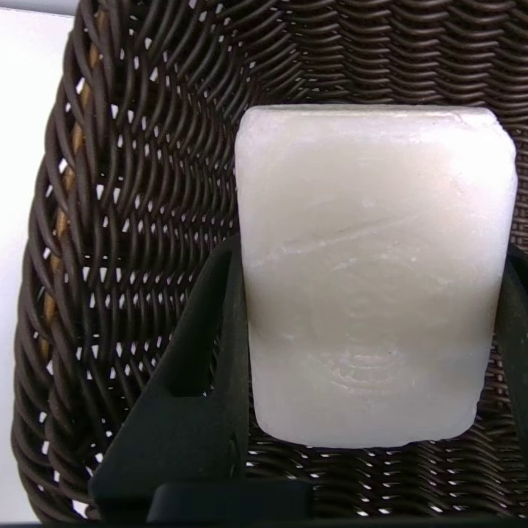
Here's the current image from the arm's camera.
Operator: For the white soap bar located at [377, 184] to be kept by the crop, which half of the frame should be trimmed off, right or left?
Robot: Left.
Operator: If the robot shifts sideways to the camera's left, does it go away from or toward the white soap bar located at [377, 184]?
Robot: Away from.
